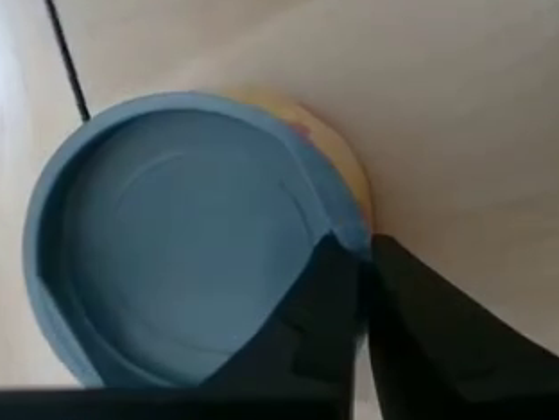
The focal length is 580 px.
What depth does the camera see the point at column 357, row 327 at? Maybe 7.4 centimetres.
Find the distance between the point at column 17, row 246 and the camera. Maybe 25.2 centimetres.
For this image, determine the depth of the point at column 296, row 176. It's roughly 11.2 centimetres from the lens.
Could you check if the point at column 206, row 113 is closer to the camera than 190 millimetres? yep
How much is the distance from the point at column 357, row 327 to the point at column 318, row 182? 4.0 centimetres
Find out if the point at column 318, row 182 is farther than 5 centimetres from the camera yep
